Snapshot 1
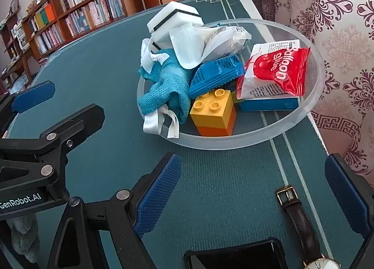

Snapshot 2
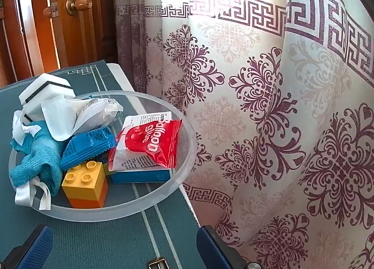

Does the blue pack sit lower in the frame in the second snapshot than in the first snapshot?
yes

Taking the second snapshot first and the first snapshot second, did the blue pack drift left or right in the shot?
right

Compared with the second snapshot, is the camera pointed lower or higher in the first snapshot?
lower

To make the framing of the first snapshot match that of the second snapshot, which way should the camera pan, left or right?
right

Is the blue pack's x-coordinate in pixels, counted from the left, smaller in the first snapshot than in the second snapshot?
no

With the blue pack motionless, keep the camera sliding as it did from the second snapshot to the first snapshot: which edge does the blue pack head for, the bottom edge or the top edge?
the top edge

